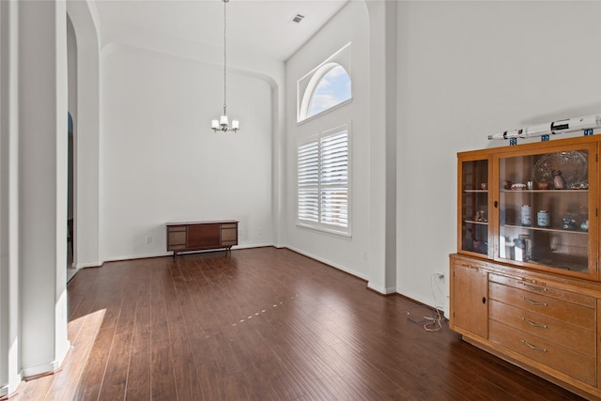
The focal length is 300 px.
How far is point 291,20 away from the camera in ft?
17.5

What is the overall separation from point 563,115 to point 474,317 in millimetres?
1746

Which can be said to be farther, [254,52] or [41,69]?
[254,52]

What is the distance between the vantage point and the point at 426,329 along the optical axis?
2916 millimetres

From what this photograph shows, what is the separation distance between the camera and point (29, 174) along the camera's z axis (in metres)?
2.19

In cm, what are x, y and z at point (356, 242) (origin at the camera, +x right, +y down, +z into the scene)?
(90, 68, 478)

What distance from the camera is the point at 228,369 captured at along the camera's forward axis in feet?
7.46

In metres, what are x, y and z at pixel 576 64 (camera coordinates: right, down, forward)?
(2.05, -1.02, 2.22)

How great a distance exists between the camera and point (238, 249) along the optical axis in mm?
6883

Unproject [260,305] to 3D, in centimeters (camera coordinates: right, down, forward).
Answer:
(-47, 125, 354)

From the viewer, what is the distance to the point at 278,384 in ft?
6.85

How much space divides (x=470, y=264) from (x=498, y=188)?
68 centimetres

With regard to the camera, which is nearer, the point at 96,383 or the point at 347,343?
the point at 96,383

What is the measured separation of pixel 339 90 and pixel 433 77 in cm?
223

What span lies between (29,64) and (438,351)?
12.8 feet

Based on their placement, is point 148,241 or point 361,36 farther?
point 148,241

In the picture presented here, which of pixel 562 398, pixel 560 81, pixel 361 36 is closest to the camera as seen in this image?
pixel 562 398

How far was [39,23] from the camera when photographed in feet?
7.34

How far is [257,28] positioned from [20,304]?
543cm

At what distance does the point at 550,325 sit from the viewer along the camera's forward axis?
2004 mm

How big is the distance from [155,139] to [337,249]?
4.29 meters

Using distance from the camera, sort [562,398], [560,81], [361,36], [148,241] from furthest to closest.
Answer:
[148,241], [361,36], [560,81], [562,398]

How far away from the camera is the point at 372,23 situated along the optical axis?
4.03 m
